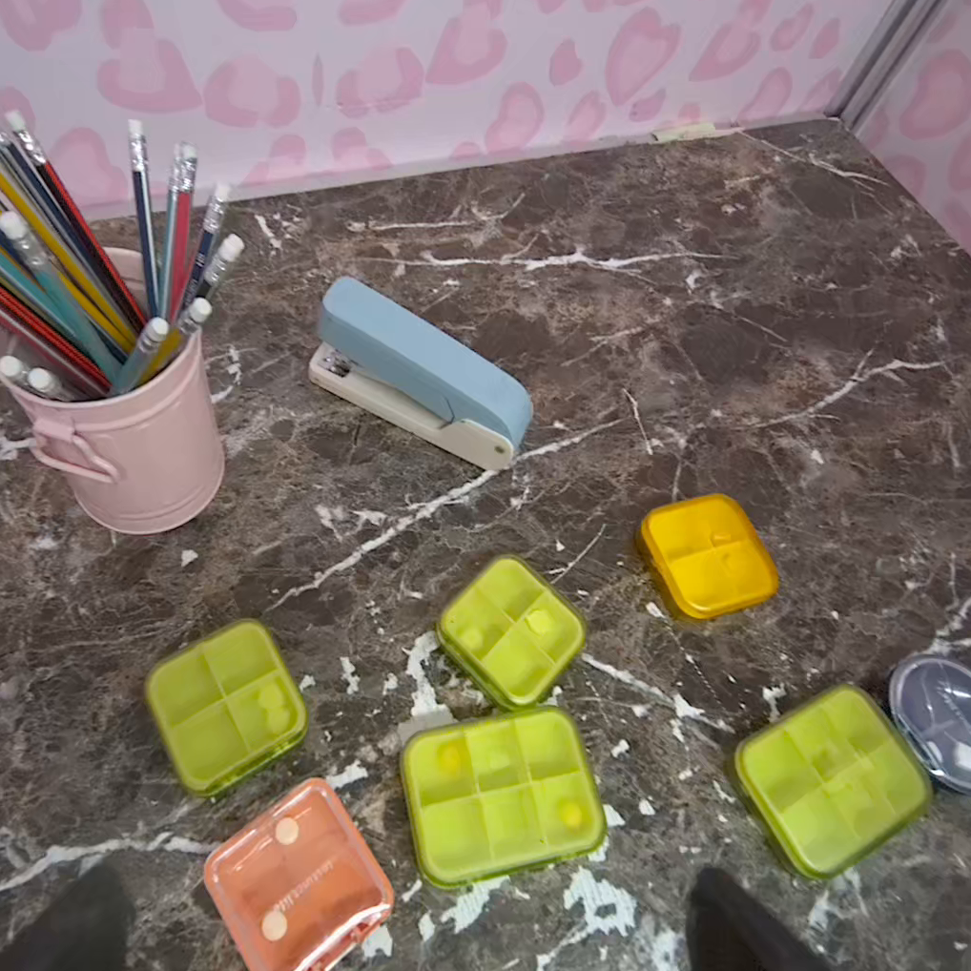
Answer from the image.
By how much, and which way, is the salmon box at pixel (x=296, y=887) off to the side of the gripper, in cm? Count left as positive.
4.9
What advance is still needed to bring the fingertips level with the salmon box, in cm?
13.2
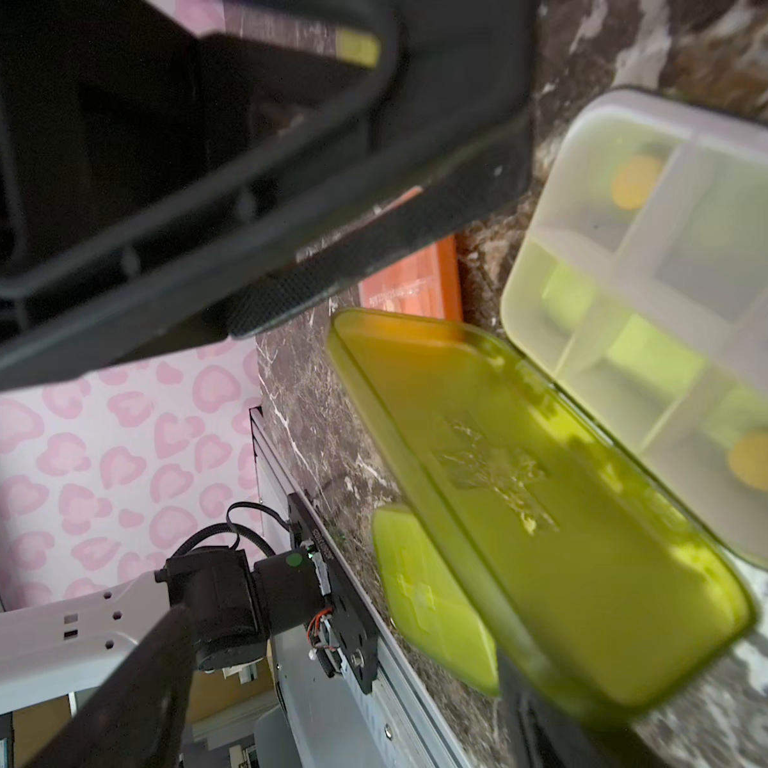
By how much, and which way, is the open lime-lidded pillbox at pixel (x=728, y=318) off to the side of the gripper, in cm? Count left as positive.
-7.6
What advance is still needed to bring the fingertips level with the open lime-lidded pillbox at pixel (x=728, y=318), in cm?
2.0
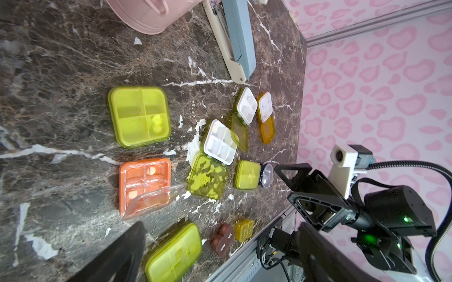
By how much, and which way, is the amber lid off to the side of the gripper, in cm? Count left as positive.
-14.6
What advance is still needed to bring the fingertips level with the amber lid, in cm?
38.4
